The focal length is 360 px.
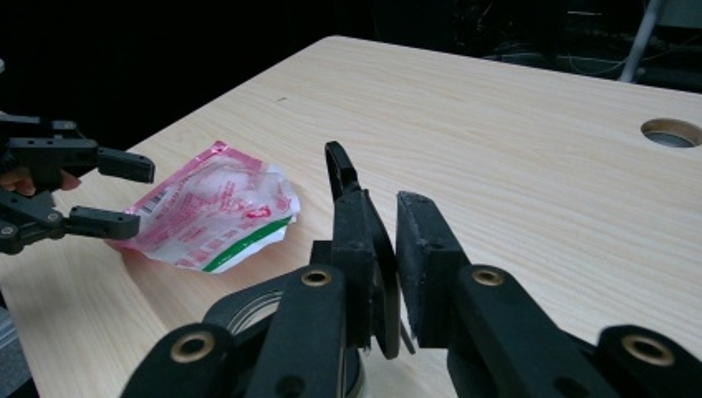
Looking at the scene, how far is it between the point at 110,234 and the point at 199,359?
236 mm

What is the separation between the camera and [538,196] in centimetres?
31.6

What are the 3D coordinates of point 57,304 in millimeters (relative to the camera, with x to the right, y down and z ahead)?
(-261, 94, 317)

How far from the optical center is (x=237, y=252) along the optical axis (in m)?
0.245

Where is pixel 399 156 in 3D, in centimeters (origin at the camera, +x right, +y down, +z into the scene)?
(5.3, -4.5, 38.7)

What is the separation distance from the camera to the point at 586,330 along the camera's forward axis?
0.229 meters

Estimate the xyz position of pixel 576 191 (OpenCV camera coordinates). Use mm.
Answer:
(198, -6, 313)

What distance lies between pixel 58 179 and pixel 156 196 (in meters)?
0.090

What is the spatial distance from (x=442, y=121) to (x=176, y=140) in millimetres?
355

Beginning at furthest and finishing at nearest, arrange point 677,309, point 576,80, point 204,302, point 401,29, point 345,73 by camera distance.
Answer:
point 401,29 > point 345,73 > point 576,80 > point 204,302 > point 677,309

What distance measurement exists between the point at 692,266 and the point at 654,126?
180 mm

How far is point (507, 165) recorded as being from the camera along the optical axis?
1.150ft

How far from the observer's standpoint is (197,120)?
0.524 meters

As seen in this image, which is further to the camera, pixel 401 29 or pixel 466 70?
pixel 401 29

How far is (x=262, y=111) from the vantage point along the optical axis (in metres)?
0.508

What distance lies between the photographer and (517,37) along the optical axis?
5.597 ft

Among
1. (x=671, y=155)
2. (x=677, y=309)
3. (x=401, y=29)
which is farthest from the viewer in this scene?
(x=401, y=29)

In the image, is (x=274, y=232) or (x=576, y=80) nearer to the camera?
(x=274, y=232)

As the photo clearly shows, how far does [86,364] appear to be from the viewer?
0.271 metres

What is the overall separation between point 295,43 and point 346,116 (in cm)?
114.4

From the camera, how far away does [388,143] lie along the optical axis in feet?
1.335

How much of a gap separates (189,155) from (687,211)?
0.507 meters

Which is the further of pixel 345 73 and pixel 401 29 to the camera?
pixel 401 29
